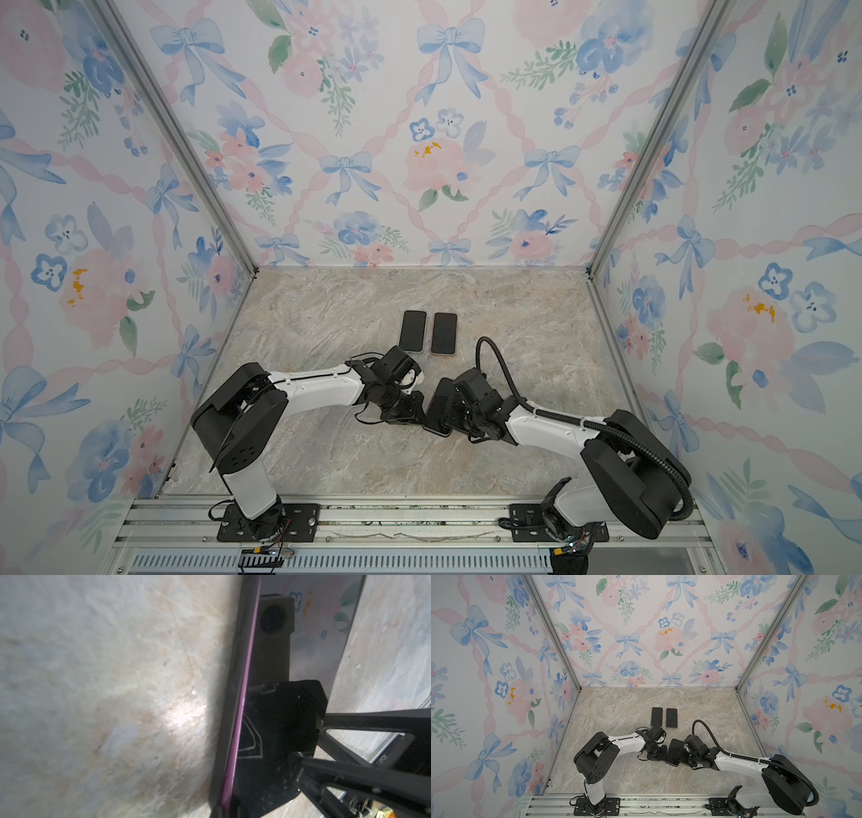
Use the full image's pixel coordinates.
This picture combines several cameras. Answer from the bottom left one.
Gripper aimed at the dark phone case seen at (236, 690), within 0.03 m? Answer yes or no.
no
